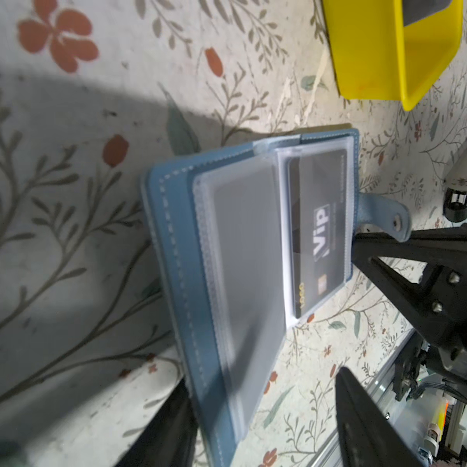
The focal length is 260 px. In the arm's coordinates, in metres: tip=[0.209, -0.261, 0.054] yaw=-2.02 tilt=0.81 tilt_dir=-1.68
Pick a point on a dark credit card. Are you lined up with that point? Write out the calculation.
Dark credit card: at (318, 176)
Going straight down, the gripper lands at: (253, 371)
Gap right in the picture ≈ 0.066 m
Gap up in the picture ≈ 0.067 m
Picture right, in the arm's axes = (cos(yaw), sin(yaw)) = (cos(-2.02), sin(-2.02)) = (-0.434, -0.901)
Picture up, in the arm's axes = (-sin(yaw), cos(yaw)) = (0.901, -0.434)
Move = gap right × picture right + gap up × picture up = 0.066 × (-0.434, -0.901) + 0.067 × (0.901, -0.434) = (0.032, -0.089) m
Goal = tip + move = (0.209, -0.261) + (0.032, -0.089) = (0.241, -0.350) m
Distance to move = √(0.032² + (-0.089)²) = 0.095 m
Lined up (within 0.02 m)? 0.095 ≥ 0.02, so no
